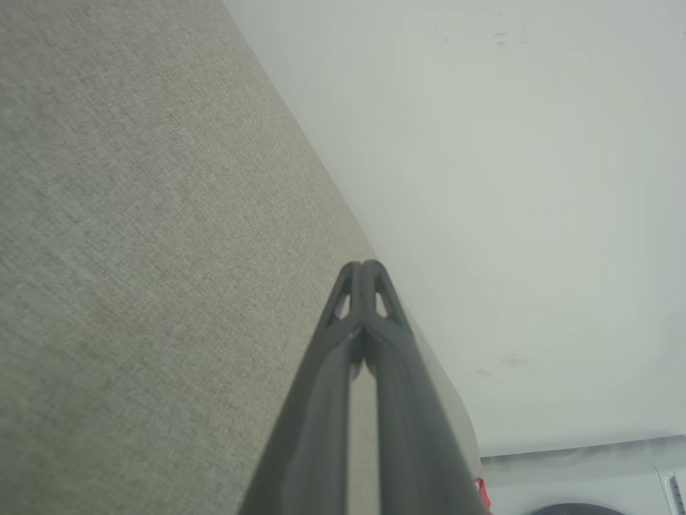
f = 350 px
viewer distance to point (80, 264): 150 millimetres
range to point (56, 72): 164 millimetres
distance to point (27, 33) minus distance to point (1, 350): 34 millimetres
